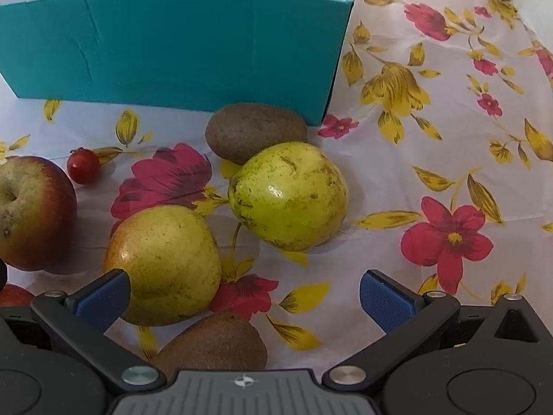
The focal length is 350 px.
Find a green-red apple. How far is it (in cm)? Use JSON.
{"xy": [24, 212], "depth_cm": 16.6}
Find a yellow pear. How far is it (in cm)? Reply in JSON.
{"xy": [163, 262], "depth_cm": 16.0}
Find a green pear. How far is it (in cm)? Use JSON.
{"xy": [288, 196], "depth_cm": 17.2}
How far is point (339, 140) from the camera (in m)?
0.250
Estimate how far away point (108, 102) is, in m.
0.269
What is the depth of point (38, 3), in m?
0.178
